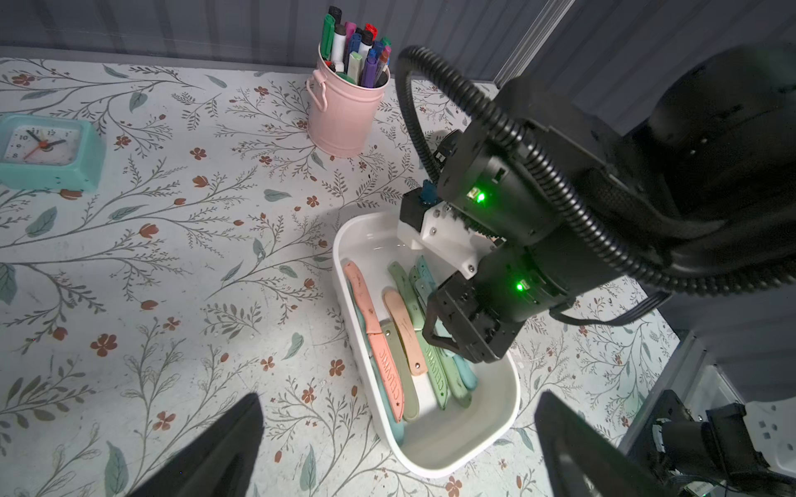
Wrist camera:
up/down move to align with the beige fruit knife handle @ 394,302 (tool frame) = Down 126 mm
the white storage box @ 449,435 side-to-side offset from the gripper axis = Right 53 mm
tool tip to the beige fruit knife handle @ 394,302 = 253 mm
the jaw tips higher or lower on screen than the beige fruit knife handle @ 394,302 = Lower
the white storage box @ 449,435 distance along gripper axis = 113 mm
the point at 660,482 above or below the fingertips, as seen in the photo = Below
